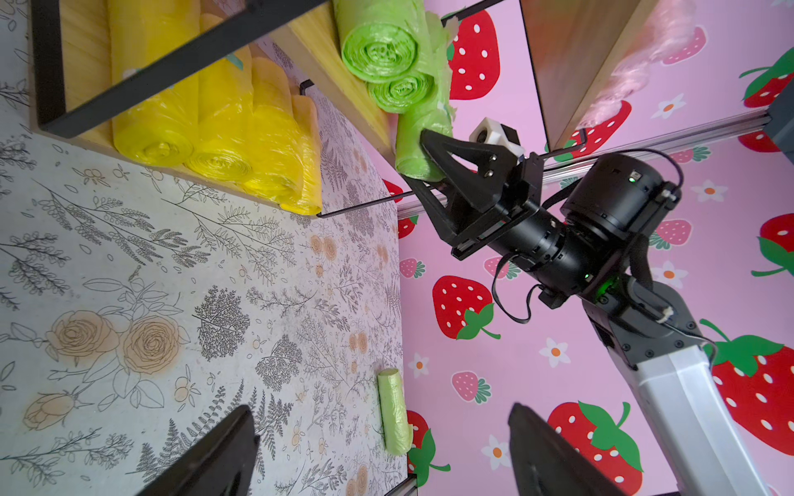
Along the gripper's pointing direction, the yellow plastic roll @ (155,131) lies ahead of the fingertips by 14 centimeters.
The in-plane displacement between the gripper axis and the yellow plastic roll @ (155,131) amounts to 15 centimeters to the left and 8 centimeters up.
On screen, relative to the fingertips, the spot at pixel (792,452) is lower.
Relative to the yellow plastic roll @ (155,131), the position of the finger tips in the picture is lower.
